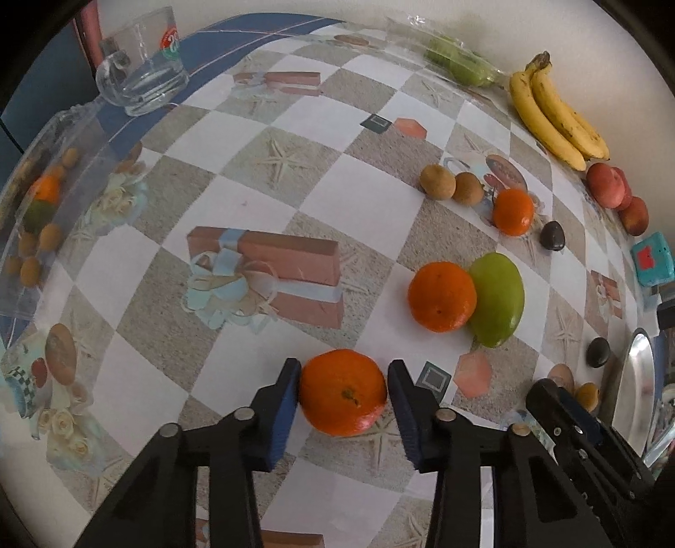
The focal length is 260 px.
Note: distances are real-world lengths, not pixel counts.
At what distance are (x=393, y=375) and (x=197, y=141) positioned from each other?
0.707 feet

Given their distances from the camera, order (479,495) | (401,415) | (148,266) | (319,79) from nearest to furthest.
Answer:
(479,495), (401,415), (148,266), (319,79)

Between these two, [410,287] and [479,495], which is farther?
[410,287]

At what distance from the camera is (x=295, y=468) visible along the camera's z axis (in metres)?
0.12

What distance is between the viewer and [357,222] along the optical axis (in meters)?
0.15

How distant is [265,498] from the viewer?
10.7cm

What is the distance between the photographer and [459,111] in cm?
20.7

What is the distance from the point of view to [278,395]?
0.297ft

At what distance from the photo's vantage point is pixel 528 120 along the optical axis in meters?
0.22

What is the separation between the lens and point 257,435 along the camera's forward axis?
0.07 metres

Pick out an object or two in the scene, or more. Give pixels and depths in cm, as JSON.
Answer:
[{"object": "checked tablecloth", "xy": [337, 177], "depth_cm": 16.2}, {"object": "tangerine", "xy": [344, 392], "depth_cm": 9.9}]

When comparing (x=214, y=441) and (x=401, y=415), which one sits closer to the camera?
(x=214, y=441)

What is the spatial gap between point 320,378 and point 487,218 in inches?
6.74

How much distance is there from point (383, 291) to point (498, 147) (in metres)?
0.22

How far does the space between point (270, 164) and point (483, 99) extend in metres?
0.31

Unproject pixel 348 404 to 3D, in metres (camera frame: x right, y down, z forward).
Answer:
(0.002, 0.043, 0.098)

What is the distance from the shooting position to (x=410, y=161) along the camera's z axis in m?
0.18

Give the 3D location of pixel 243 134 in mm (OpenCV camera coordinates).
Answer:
(-77, -127, 163)
